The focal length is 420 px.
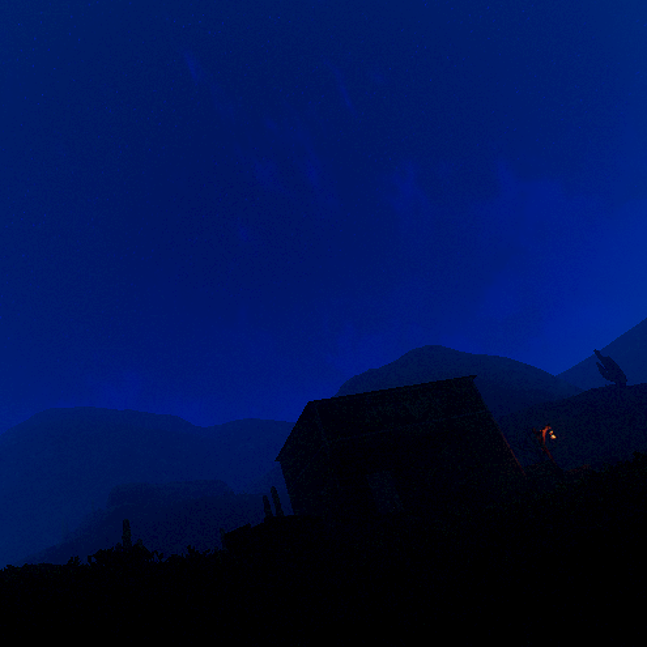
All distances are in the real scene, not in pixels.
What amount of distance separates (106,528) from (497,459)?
45.7 meters

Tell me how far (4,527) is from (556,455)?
287ft

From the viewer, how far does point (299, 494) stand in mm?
23657

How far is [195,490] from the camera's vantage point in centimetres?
5981

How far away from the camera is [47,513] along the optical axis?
70921 mm

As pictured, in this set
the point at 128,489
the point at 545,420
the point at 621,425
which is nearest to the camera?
the point at 621,425

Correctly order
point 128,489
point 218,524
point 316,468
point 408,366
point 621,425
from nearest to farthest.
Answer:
point 316,468, point 621,425, point 218,524, point 128,489, point 408,366

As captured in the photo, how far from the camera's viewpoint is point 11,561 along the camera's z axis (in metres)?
61.4

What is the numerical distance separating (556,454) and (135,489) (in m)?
49.9

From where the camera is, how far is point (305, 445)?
72.7 feet

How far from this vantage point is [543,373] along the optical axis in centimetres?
6479

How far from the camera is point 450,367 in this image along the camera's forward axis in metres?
64.6

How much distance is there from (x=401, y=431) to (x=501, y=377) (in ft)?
138

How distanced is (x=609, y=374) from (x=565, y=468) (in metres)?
16.5

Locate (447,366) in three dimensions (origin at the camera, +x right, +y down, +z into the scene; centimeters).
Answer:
(1899, 679, 6609)

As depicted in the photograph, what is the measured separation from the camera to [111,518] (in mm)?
48939

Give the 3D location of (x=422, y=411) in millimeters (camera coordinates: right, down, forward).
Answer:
(5217, 4694, 22480)

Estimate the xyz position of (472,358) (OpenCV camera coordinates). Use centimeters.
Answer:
(2258, 553, 6575)

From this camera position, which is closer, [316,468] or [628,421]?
[316,468]

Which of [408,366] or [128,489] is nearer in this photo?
[128,489]

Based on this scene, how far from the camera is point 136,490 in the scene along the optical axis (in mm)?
54027

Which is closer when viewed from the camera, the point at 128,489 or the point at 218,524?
the point at 218,524

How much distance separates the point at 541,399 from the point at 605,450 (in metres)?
17.2
